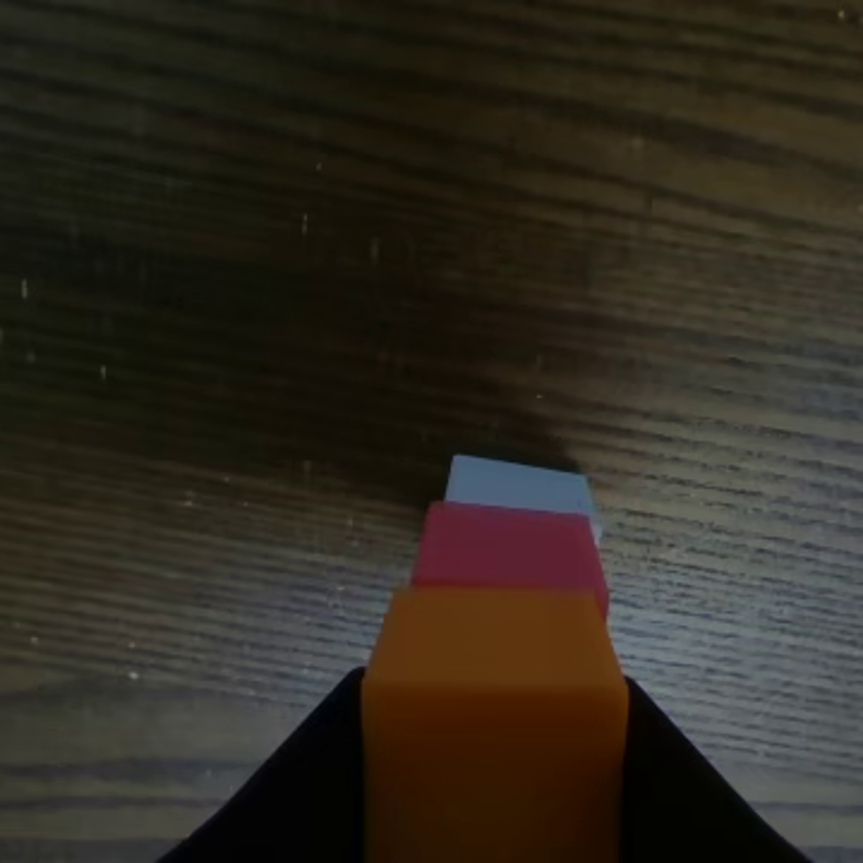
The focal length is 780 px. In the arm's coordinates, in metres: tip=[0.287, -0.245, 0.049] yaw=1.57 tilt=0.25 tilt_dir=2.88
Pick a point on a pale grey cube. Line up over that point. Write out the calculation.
Pale grey cube: at (518, 487)
Spot straight below the gripper: (483, 721)
Offset right in the picture ~ 0.007 m
Offset up in the picture ~ 0.016 m
Picture right, in the arm's axes = (cos(yaw), sin(yaw)) = (cos(1.57), sin(1.57)) = (0.001, 1.000)
Picture up, in the arm's axes = (-sin(yaw), cos(yaw)) = (-1.000, 0.001)
Move = offset right * picture right + offset up * picture up = 0.007 * (0.001, 1.000) + 0.016 * (-1.000, 0.001) = (-0.016, 0.007) m
New position = tip + move = (0.287, -0.245) + (-0.016, 0.007) = (0.271, -0.238) m
Distance to move = sqrt((-0.016)**2 + 0.007**2) = 0.017 m
Lined up before moving (within 0.02 m)? 0.017 < 0.02, so yes
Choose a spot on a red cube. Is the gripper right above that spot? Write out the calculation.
Red cube: at (511, 550)
Spot straight below the gripper: (483, 721)
Offset right in the picture ~ 0.004 m
Offset up in the picture ~ 0.016 m
Picture right, in the arm's axes = (cos(yaw), sin(yaw)) = (cos(1.57), sin(1.57)) = (0.001, 1.000)
Picture up, in the arm's axes = (-sin(yaw), cos(yaw)) = (-1.000, 0.001)
Move = offset right * picture right + offset up * picture up = 0.004 * (0.001, 1.000) + 0.016 * (-1.000, 0.001) = (-0.016, 0.004) m
New position = tip + move = (0.287, -0.245) + (-0.016, 0.004) = (0.271, -0.241) m
Distance to move = sqrt((-0.016)**2 + 0.004**2) = 0.016 m
Lined up (within 0.02 m)? 0.016 < 0.02, so yes
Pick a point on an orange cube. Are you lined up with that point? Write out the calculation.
Orange cube: at (497, 715)
Spot straight below the gripper: (483, 721)
Offset right in the picture ~ 0.002 m
Offset up in the picture ~ 0.013 m
Picture right, in the arm's axes = (cos(yaw), sin(yaw)) = (cos(1.57), sin(1.57)) = (0.001, 1.000)
Picture up, in the arm's axes = (-sin(yaw), cos(yaw)) = (-1.000, 0.001)
Move = offset right * picture right + offset up * picture up = 0.002 * (0.001, 1.000) + 0.013 * (-1.000, 0.001) = (-0.013, 0.002) m
New position = tip + move = (0.287, -0.245) + (-0.013, 0.002) = (0.274, -0.243) m
Distance to move = sqrt((-0.013)**2 + 0.002**2) = 0.013 m
Lined up (within 0.02 m)? 0.013 < 0.02, so yes
